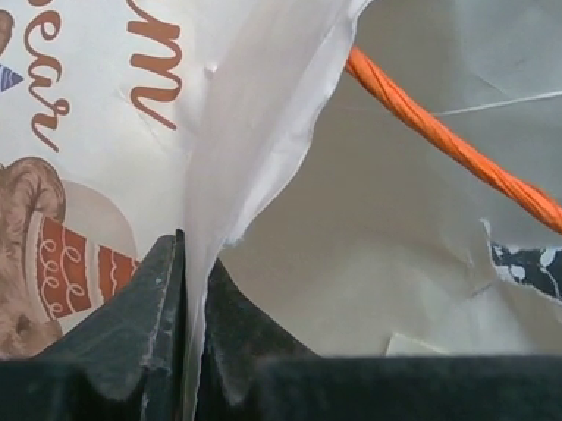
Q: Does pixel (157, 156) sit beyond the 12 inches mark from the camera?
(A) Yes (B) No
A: (B) No
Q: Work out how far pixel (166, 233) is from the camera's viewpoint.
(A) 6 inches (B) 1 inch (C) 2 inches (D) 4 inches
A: (A) 6 inches
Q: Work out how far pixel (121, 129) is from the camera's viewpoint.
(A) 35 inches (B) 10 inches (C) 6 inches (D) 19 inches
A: (C) 6 inches
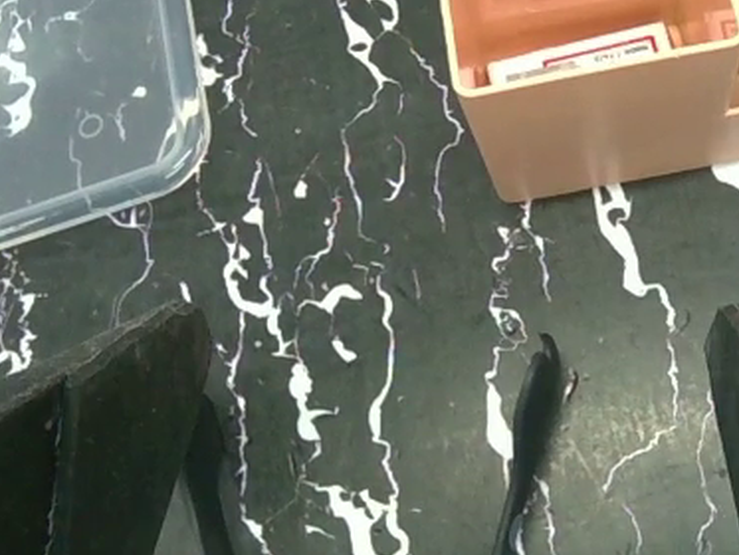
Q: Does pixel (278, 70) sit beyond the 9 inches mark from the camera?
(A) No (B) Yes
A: (B) Yes
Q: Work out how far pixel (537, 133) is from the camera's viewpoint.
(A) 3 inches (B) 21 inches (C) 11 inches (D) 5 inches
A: (C) 11 inches
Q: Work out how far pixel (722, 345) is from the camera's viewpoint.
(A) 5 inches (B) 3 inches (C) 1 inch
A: (A) 5 inches
